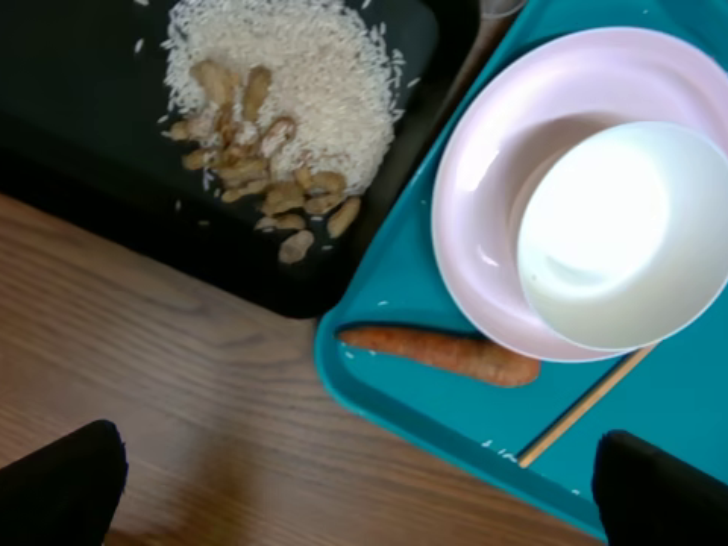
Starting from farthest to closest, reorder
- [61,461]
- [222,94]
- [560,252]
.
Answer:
[560,252], [222,94], [61,461]

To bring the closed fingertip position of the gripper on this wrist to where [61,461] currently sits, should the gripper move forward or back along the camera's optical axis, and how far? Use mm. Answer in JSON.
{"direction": "back", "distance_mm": 19}

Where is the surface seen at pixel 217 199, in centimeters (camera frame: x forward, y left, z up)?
(27.8, 8.3, 4.1)

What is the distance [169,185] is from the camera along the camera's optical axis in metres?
0.274

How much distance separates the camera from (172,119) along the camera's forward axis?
264mm

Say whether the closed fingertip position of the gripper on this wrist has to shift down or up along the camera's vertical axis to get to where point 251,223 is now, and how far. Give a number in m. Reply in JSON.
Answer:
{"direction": "up", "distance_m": 0.062}

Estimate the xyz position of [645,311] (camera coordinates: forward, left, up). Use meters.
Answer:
(0.284, -0.163, -0.022)

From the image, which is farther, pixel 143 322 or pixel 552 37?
pixel 143 322

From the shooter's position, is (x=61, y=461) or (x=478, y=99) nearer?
(x=61, y=461)

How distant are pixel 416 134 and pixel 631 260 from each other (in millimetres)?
155

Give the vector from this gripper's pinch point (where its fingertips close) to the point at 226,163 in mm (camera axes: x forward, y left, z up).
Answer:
(165, 71, 92)

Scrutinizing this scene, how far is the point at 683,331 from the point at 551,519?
0.549 feet

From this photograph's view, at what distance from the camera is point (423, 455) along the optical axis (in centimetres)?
34.2

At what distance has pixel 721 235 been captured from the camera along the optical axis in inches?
10.26

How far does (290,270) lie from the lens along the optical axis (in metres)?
0.292

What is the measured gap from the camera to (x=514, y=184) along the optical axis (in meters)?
0.278

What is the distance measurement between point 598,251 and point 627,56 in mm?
108

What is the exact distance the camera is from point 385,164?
0.276 metres

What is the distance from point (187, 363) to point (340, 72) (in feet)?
0.645

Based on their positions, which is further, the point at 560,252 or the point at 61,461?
the point at 560,252

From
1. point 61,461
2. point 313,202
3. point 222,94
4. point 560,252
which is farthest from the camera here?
point 560,252

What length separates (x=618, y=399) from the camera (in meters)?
0.337

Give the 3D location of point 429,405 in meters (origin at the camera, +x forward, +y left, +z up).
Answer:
(0.328, -0.044, -0.088)

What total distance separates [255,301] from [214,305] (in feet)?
0.157

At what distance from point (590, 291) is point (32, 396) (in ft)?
1.169

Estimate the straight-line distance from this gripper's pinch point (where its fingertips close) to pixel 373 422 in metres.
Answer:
0.245

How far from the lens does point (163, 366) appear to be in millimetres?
309
